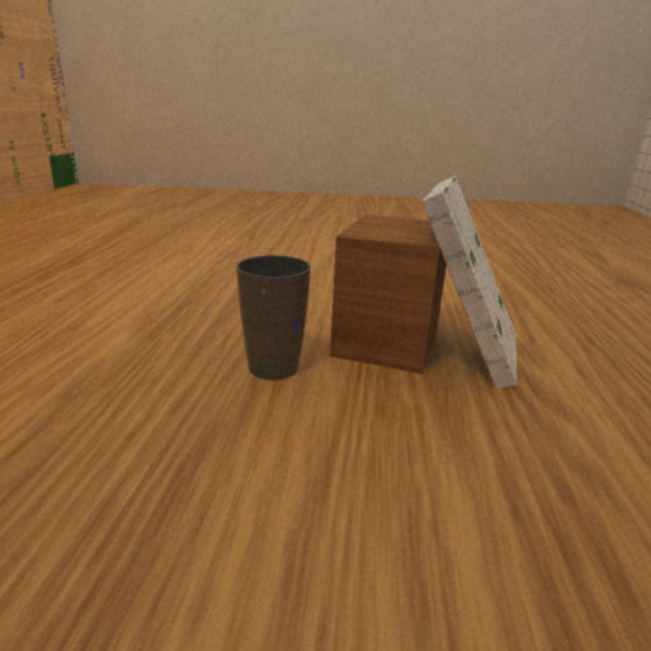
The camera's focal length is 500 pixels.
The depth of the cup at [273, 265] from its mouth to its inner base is 70 mm.
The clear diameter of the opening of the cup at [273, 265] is 46 mm.
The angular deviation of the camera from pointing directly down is 66°.
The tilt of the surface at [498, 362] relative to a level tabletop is 89°.
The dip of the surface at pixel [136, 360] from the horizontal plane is 0°.
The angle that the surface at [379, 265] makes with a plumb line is 0°.
